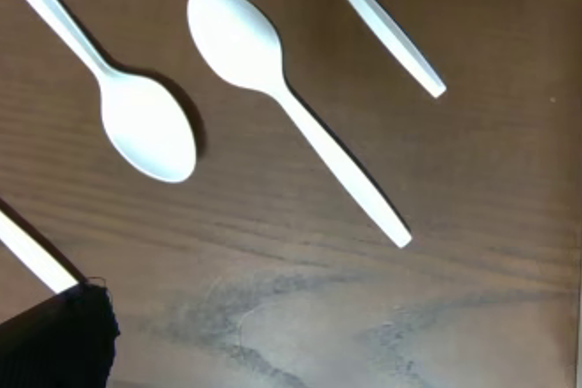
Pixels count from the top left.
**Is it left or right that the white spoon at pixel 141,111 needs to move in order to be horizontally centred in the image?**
right

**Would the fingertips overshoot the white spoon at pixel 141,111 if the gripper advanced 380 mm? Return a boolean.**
true

